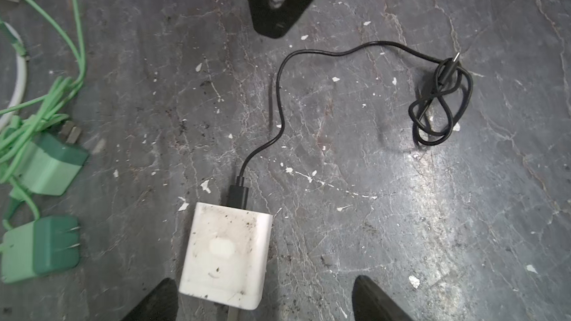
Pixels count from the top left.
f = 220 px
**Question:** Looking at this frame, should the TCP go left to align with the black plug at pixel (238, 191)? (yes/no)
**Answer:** yes

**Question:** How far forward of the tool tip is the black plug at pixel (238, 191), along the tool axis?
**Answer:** 8.8 centimetres ahead.

